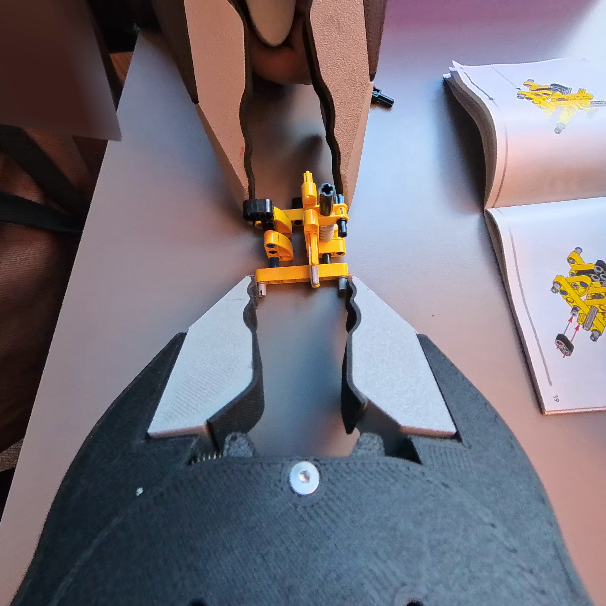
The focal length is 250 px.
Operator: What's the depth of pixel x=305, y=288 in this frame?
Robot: Pixel x=305, y=288 sits about 6.1 in away.
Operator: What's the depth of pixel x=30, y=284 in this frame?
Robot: Pixel x=30, y=284 sits about 6.2 in away.
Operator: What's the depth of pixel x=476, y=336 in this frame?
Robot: Pixel x=476, y=336 sits about 5.6 in away.
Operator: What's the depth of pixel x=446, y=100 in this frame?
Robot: Pixel x=446, y=100 sits about 7.3 in away.
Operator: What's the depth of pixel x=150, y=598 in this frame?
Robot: Pixel x=150, y=598 sits about 1.4 in away.
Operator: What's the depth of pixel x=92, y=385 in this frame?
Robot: Pixel x=92, y=385 sits about 5.8 in away.
